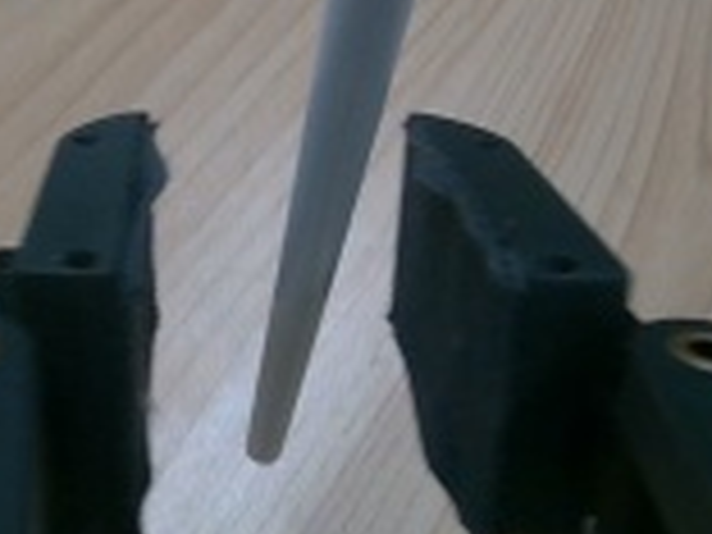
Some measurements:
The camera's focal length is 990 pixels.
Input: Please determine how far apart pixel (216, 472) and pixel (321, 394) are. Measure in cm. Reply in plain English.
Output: That's roughly 2.3 centimetres.
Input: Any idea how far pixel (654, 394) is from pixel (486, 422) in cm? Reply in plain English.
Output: About 1.7 centimetres, straight-line.
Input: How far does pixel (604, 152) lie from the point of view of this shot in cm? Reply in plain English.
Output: About 21.1 centimetres.
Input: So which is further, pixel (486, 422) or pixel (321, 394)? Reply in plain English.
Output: Pixel (321, 394) is the more distant one.
